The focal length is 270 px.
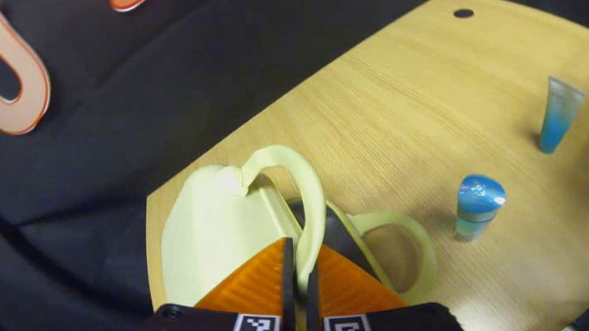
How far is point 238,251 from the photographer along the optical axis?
0.139m

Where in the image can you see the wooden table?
(399,97)

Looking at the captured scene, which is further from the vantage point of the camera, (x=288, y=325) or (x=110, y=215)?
(x=110, y=215)

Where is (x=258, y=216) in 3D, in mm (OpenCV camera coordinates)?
(-21, 35, 155)

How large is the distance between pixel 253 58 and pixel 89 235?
77.0 cm

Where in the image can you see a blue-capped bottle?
(478, 207)

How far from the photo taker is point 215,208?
0.166 m

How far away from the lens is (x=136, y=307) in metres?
0.708

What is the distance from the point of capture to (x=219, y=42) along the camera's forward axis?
453mm

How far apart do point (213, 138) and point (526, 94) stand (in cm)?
69.7

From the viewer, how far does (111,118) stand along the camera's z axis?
474 mm

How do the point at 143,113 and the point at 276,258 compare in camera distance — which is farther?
the point at 143,113

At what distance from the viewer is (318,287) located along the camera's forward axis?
0.306 ft

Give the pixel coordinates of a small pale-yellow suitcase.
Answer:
(212, 223)

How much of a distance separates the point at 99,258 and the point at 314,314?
0.945 m

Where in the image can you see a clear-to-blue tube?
[559,116]

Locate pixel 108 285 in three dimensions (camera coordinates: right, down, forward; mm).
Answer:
(-631, 505, 670)

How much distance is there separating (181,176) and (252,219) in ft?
1.921

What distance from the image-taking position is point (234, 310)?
7.6 cm

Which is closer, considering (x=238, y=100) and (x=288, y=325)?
(x=288, y=325)

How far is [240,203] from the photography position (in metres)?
0.163
